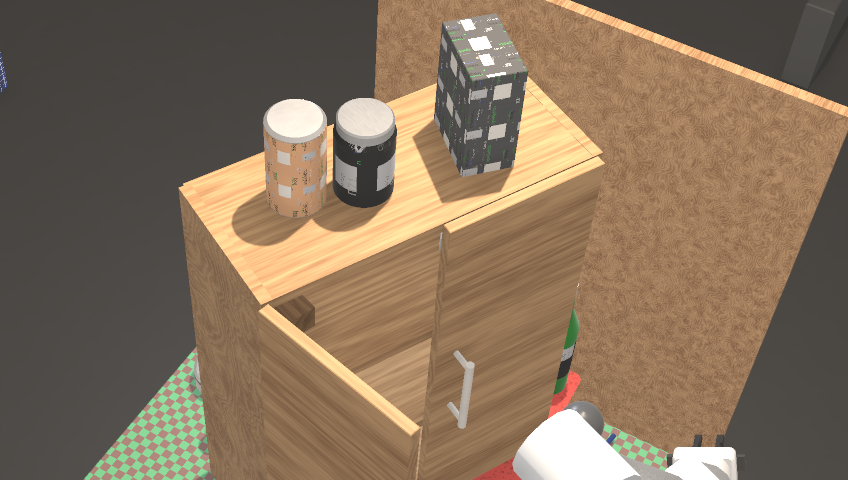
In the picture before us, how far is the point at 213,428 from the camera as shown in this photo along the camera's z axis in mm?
1819

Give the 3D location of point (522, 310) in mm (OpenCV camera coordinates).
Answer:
(123, 88, 1695)

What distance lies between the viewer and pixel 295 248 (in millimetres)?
1454

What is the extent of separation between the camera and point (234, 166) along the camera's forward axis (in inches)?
60.17

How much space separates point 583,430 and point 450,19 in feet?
2.583

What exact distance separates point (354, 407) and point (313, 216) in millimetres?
236

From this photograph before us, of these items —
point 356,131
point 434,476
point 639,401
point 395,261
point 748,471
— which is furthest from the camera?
point 748,471

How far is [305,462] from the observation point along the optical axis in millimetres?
1528

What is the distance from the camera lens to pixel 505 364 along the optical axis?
1.769 meters

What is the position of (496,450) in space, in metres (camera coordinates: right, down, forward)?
(0.103, 0.299, 1.935)

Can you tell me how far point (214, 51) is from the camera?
359.5cm

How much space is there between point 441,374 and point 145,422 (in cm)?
53.5

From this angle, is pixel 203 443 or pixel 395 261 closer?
pixel 395 261

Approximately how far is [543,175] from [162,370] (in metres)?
1.573

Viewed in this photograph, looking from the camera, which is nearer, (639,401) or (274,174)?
(274,174)

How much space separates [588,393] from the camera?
2622mm

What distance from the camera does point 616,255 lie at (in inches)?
91.51
